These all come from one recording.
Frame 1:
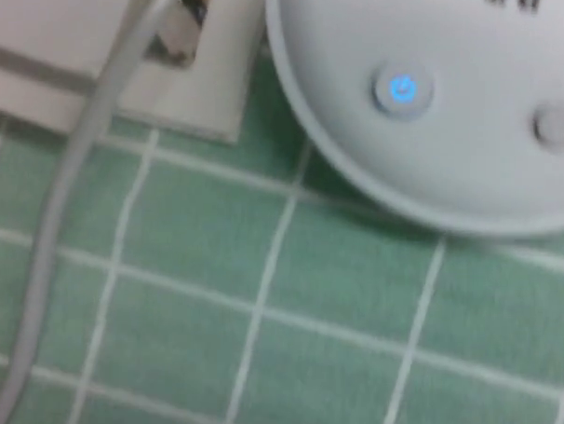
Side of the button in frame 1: right.
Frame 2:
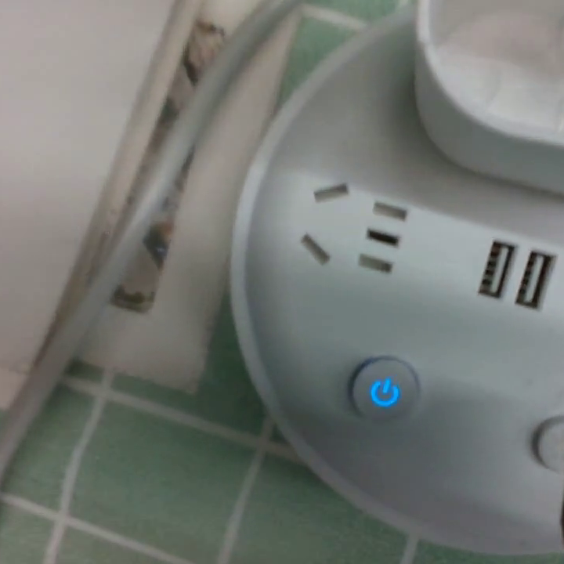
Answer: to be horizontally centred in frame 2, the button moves left.
